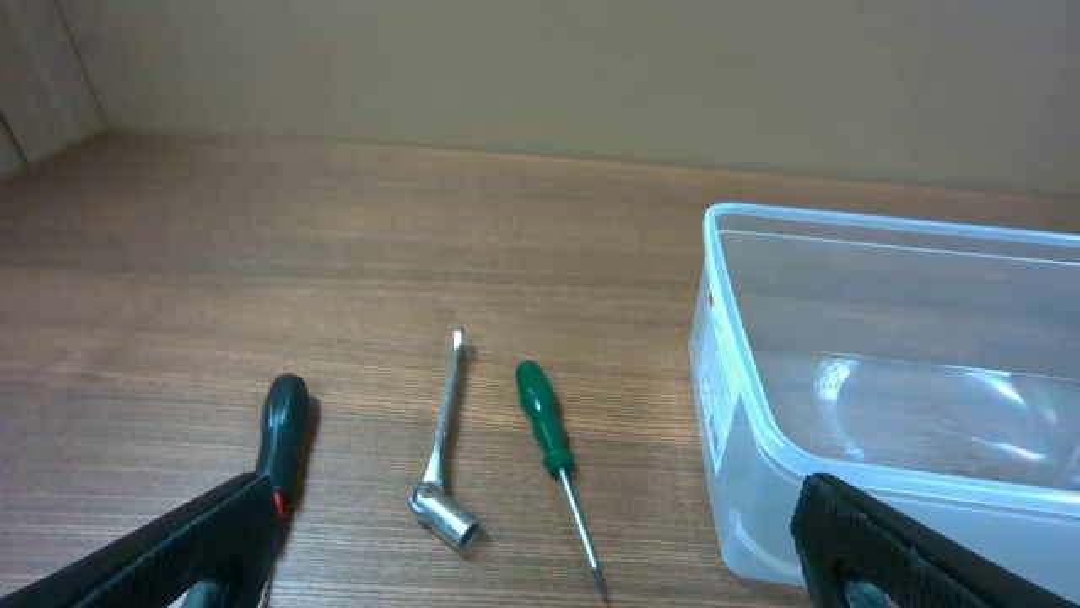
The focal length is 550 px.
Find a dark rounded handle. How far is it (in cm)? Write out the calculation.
Location: (287, 404)
Edge pixels: (261, 434), (301, 440)
Span in the image = √((301 - 261)² + (440 - 434)²) = 40 px
Actual span ≈ 1.9 cm
Distance from the camera = focal length · actual span / span in the image = 550 · 1.9 / 40 = 26.1 cm
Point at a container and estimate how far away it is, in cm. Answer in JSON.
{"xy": [886, 331], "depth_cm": 33.3}
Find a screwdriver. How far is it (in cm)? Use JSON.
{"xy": [534, 387], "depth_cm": 31.1}
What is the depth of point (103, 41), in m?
0.56
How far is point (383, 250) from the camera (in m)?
0.44
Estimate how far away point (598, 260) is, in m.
0.44
